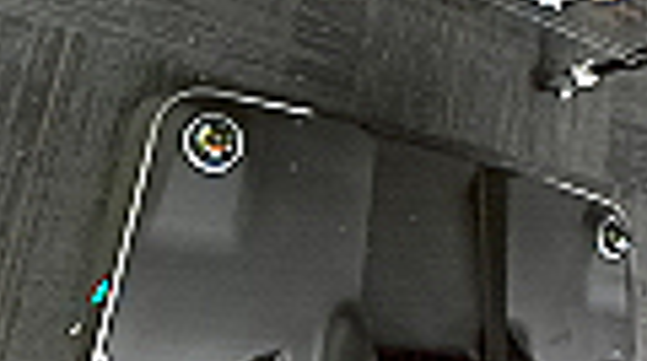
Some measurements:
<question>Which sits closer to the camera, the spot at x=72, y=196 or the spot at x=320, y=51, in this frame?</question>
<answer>The spot at x=72, y=196</answer>
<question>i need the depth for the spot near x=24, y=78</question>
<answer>0.661 m</answer>
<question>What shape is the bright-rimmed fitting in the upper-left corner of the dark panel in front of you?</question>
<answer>round</answer>
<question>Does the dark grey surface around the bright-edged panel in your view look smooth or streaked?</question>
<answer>streaked</answer>
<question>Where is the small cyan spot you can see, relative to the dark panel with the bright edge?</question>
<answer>next to its left edge</answer>
